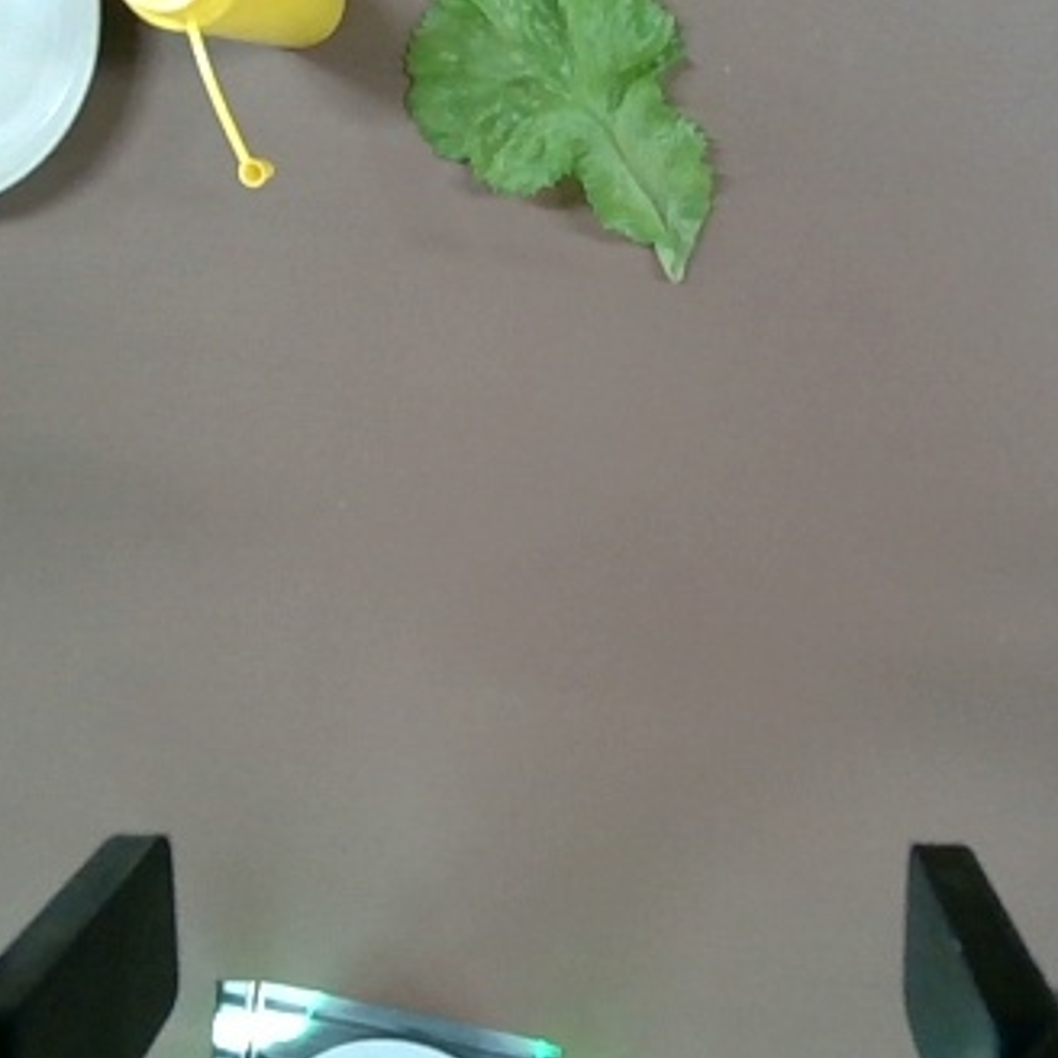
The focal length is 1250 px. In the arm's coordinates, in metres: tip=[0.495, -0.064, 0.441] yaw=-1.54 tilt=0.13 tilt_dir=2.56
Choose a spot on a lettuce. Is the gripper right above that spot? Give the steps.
Lettuce: pixel (562, 91)
Where the gripper would land: (669, 339)
Gap right in the image ≈ -0.046 m
Gap up in the image ≈ 0.114 m
Image right, in the arm's axes = (cos(yaw), sin(yaw)) = (cos(-1.54), sin(-1.54)) = (0.031, -1.000)
Image up, in the arm's axes = (-sin(yaw), cos(yaw)) = (1.000, 0.031)
Move = gap right × image right + gap up × image up = -0.046 × (0.031, -1.000) + 0.114 × (1.000, 0.031) = (0.113, 0.050) m
Target = tip + move = (0.495, -0.064) + (0.113, 0.050) = (0.608, -0.014) m
Length of the move = √(0.113² + 0.050²) = 0.124 m
Lined up (within 0.02 m)? 0.124 ≥ 0.02, so no
